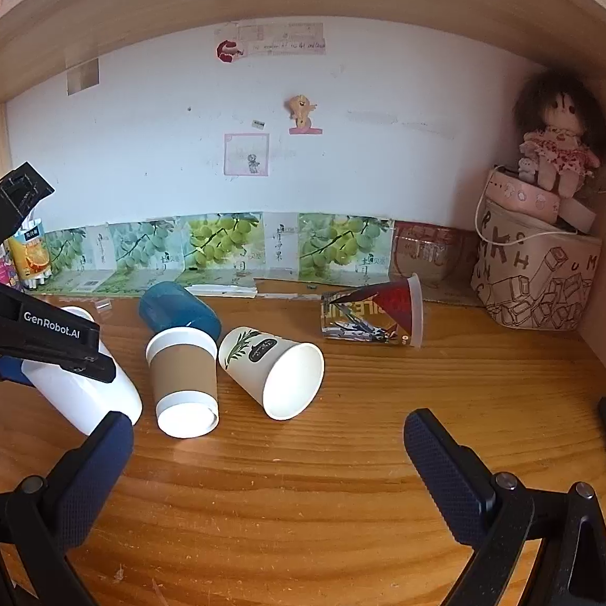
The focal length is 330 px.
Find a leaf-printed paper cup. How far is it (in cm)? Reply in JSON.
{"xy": [281, 370], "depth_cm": 26.1}
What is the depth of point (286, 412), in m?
0.28
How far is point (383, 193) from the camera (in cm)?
46.2
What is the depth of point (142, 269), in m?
0.60
